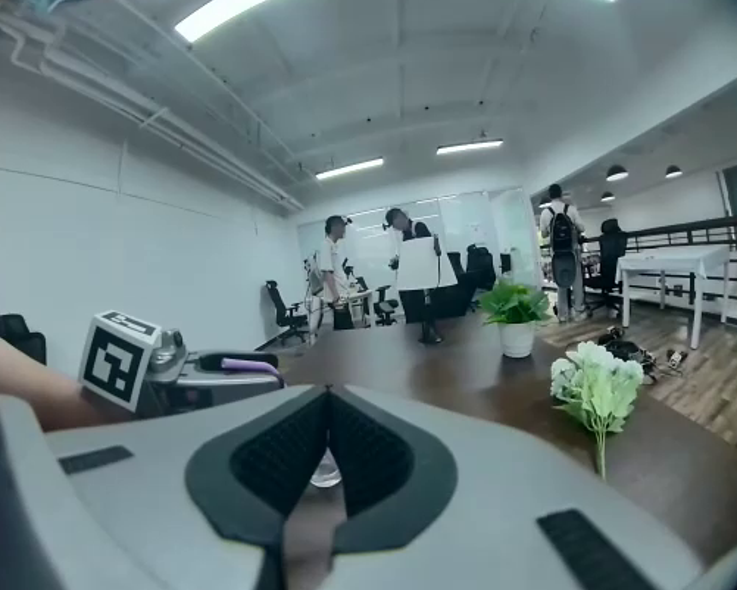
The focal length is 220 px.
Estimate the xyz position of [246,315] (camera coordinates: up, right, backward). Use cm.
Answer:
(-34.4, -189.6, -314.9)

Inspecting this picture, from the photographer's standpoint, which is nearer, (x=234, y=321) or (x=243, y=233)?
(x=234, y=321)

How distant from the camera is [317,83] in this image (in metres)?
2.223

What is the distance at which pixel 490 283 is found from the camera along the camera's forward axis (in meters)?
3.967

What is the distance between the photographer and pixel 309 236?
4829mm

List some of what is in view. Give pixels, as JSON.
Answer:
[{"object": "cup", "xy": [324, 468]}]

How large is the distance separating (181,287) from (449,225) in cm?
468.7

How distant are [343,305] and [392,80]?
323.7 centimetres

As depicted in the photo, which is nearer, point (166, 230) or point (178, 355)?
point (178, 355)

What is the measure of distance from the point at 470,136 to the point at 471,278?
4319mm

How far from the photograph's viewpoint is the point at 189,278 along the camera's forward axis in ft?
6.897

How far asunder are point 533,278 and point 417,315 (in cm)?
452.2

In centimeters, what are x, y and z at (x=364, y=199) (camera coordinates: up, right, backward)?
(207.5, -6.2, -459.0)

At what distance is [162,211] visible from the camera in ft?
5.652

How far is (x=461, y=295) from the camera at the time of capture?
1393mm

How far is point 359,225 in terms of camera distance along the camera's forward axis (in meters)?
4.655

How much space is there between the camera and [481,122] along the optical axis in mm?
3432

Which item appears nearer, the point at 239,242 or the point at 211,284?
the point at 211,284
